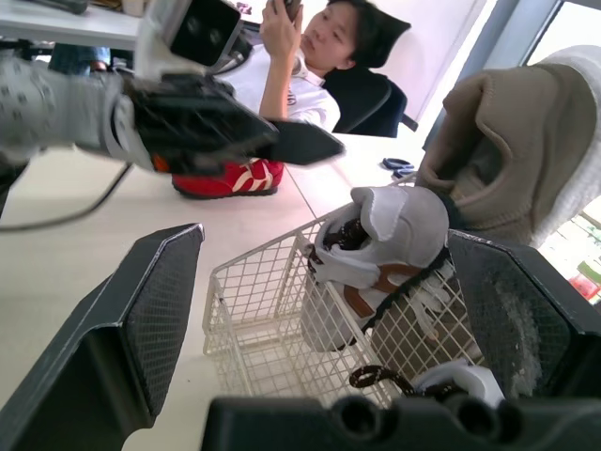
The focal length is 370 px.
How far back from the spot at pixel (183,256) is the spot at pixel (475,157) along the optical axis, in mm? A rough figure will do. Return JSON.
Answer:
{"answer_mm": 143}
How far off is the spot at pixel (258,346) from whoever took this picture, in mm? A rough figure will do. Return JSON.
Answer:
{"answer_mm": 357}
How far from the camera would you say the spot at pixel (511,79) is, in mm? A rough figure will do. Return JSON.
Answer:
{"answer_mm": 211}
What's the depth to the spot at pixel (341,303), in mm? A rough figure will do. Return JSON.
Answer:
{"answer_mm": 249}
Looking at this photo, is the spot at pixel (185,268) or the spot at pixel (588,156) farther from where the picture was taken? Return JSON.
Answer:
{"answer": "spot at pixel (588,156)"}
